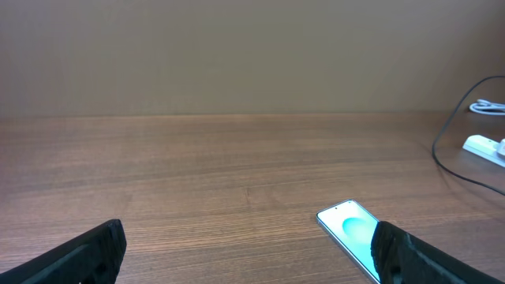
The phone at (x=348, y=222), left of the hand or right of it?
Right.
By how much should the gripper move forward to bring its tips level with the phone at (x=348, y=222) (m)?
0.178 m.
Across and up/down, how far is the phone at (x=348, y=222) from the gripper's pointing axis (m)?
Right 0.122 m; down 0.162 m.
